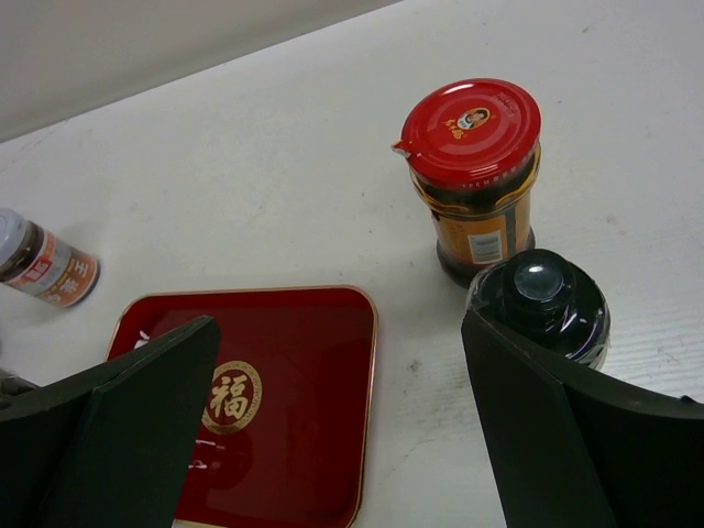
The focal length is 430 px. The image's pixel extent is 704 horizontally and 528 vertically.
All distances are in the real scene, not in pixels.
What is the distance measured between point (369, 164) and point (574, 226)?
18.1cm

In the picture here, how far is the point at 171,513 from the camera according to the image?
0.110 metres

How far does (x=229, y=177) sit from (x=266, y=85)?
135 mm

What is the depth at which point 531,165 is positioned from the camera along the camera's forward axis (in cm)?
20.7

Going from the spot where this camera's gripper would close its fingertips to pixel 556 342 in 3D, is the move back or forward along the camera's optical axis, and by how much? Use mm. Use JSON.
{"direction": "forward", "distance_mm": 20}

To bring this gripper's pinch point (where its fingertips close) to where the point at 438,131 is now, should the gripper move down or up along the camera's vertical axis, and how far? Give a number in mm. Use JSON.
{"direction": "up", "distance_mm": 85}

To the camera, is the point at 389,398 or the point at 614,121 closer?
the point at 389,398

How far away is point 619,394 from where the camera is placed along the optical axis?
7.5cm

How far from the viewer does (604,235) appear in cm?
29.8

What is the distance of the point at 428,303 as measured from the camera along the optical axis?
0.317 meters

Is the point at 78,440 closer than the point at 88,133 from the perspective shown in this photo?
Yes

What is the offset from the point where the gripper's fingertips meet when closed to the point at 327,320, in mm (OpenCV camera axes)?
(-15, 21, 183)

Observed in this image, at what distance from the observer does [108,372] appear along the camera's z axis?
9.4 centimetres

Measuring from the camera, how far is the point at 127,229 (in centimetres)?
46.6

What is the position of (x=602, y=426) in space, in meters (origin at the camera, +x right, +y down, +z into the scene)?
(0.037, 0.024, 0.064)

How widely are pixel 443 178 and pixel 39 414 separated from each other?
0.572 ft

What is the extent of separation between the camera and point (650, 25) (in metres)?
0.368

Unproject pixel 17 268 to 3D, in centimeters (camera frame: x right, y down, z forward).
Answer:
(-29.7, 0.1, 37.7)

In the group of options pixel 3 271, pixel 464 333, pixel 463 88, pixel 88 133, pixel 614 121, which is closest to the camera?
pixel 464 333

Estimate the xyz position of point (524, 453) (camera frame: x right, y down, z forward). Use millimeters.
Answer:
(38, 41, 95)

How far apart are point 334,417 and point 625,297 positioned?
20.6 cm

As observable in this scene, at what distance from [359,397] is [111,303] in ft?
0.913

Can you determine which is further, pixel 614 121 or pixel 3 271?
pixel 3 271

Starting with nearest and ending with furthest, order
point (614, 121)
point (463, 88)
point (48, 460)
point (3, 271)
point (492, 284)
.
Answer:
point (48, 460) → point (492, 284) → point (463, 88) → point (614, 121) → point (3, 271)

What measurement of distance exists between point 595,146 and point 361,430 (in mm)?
275

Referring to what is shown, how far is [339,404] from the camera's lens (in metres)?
0.300

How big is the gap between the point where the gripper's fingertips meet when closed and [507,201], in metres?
0.118
